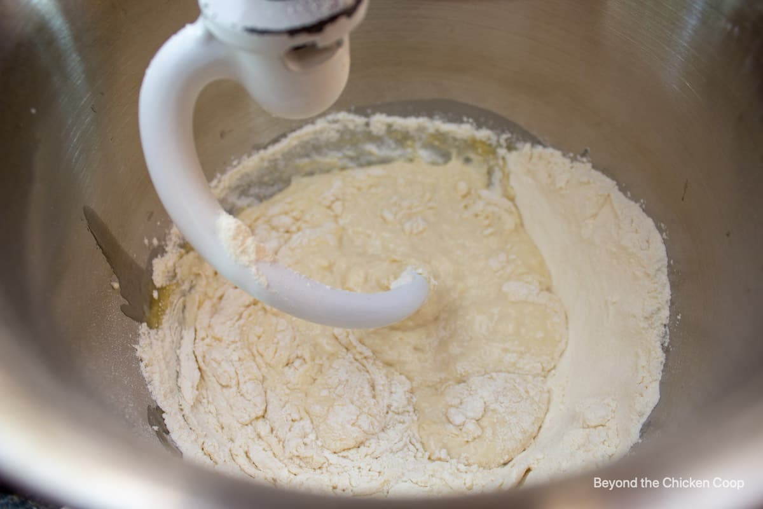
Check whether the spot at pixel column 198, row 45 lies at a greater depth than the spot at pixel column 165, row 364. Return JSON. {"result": false}
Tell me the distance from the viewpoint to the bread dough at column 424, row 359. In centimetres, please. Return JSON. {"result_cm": 29.6}
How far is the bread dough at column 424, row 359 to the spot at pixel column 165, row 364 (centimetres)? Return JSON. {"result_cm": 8.5}
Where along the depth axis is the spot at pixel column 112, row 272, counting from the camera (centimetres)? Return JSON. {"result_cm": 27.9}
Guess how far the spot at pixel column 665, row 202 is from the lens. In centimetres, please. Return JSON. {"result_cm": 29.6}
